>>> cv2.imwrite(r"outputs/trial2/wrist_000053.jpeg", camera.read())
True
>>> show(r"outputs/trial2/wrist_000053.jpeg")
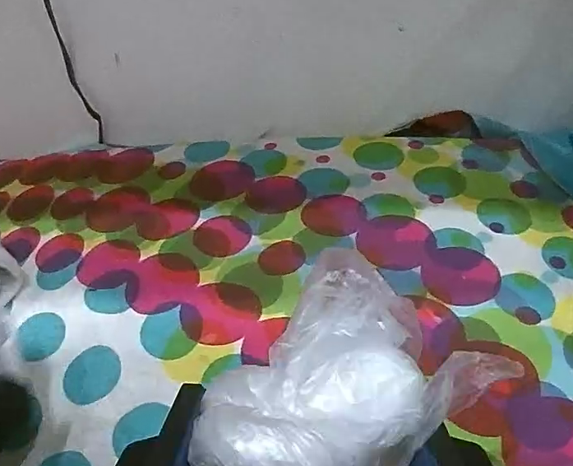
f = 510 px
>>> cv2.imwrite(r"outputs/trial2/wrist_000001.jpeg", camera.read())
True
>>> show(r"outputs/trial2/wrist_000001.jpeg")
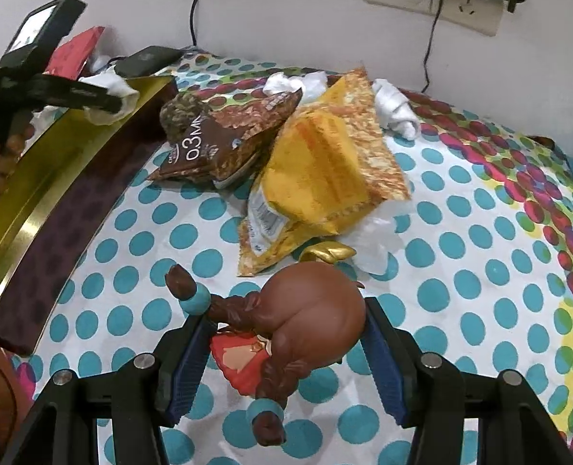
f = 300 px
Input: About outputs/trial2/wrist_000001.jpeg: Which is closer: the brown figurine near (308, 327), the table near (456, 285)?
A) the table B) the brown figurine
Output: B) the brown figurine
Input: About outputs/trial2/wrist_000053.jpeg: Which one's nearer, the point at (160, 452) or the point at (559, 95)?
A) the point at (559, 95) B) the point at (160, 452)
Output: B) the point at (160, 452)
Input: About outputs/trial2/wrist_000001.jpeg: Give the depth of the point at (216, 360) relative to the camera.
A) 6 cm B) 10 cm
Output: B) 10 cm
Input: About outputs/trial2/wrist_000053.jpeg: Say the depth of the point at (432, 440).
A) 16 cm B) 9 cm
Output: B) 9 cm
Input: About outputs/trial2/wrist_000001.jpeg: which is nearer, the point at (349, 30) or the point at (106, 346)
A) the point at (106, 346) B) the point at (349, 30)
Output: A) the point at (106, 346)
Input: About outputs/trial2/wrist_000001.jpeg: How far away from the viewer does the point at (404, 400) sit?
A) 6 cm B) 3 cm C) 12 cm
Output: A) 6 cm
